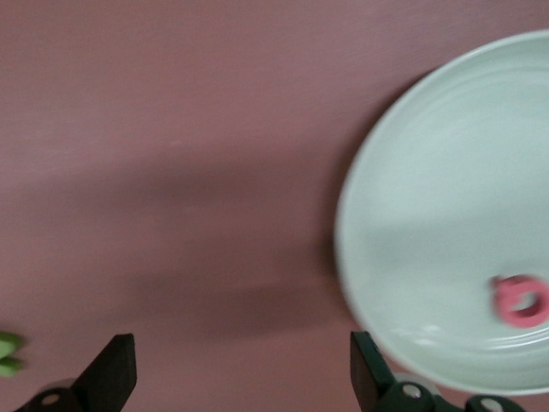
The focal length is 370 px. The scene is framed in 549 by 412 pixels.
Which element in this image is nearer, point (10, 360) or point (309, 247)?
point (309, 247)

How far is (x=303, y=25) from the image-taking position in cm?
19.8

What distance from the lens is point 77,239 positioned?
235 mm

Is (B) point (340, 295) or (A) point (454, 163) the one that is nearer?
(A) point (454, 163)

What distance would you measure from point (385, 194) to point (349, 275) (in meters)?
0.05

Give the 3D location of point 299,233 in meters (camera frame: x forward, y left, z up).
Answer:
(0.226, -0.015, -0.017)

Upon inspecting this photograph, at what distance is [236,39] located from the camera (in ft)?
0.66

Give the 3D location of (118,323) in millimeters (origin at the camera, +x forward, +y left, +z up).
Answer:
(249, 108, -81)

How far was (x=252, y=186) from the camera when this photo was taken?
0.22m

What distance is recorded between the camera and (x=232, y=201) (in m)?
0.22

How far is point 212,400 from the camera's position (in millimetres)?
260

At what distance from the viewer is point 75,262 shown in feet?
0.79

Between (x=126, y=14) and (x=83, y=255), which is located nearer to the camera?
(x=126, y=14)

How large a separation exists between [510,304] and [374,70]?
0.16 meters

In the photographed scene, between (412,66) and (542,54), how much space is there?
59 millimetres

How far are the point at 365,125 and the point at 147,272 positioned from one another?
0.539 ft

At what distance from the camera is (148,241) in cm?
23.3

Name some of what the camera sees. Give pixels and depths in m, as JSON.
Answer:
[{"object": "mint plate", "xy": [406, 223], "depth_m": 0.216}]
